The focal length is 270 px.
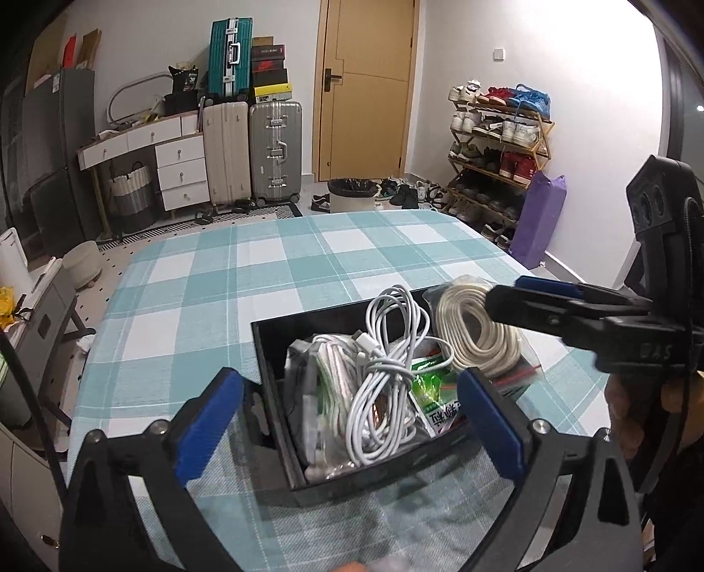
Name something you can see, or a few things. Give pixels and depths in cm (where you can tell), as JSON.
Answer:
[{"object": "glossy black box", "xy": [275, 374]}, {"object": "woven checked cloth", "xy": [273, 282], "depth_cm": 34.2}]

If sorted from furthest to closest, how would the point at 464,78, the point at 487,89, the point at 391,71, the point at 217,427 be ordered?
the point at 391,71
the point at 464,78
the point at 487,89
the point at 217,427

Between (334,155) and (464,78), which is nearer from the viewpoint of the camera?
(464,78)

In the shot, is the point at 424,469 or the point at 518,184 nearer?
the point at 424,469

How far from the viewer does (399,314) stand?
0.233m

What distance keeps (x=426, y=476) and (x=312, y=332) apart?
145 millimetres

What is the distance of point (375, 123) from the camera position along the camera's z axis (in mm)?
2105

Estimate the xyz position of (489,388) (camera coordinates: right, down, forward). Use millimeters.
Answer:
(52, 36, 87)

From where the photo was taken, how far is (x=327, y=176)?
7.526ft

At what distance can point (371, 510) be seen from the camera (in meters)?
0.141

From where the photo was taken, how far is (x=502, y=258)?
448mm

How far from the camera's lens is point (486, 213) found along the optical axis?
1569mm

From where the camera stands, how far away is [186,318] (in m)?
0.275

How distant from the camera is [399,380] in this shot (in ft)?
0.502

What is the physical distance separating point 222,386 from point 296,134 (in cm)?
181.2

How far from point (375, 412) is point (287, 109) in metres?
1.800

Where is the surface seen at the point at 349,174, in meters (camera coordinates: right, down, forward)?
(-0.009, -1.102, 2.356)

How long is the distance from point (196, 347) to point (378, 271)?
255 millimetres
